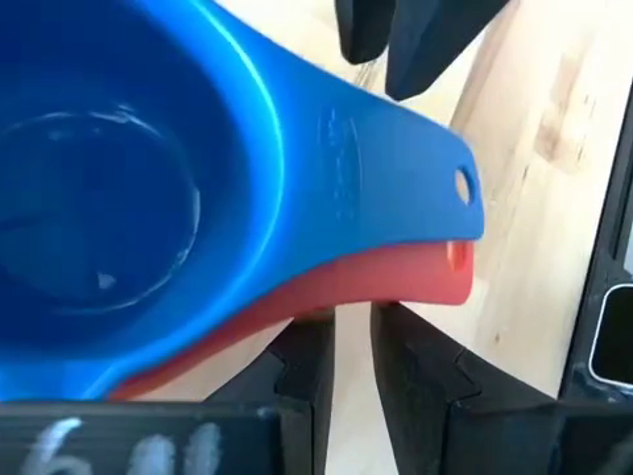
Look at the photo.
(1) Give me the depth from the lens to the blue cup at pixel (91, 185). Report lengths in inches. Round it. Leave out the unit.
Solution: 5
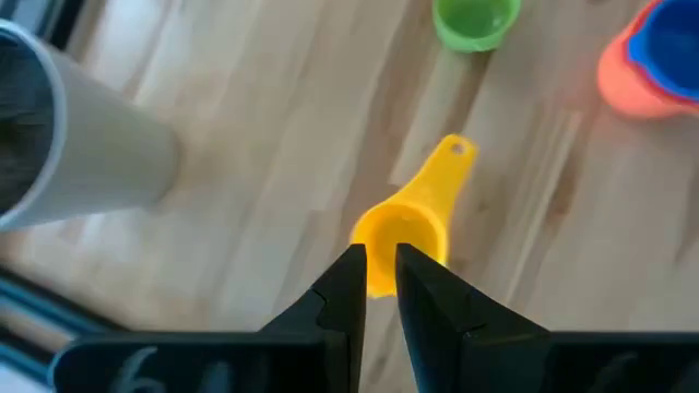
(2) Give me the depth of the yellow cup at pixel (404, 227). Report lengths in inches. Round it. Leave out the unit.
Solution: 11
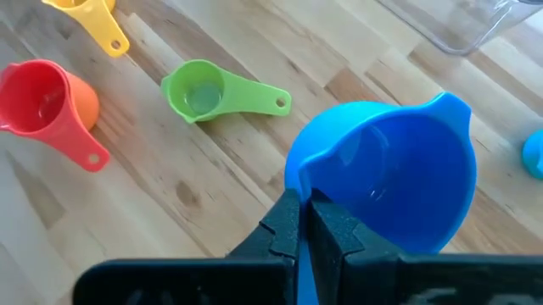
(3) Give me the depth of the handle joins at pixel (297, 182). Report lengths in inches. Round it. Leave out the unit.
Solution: 4
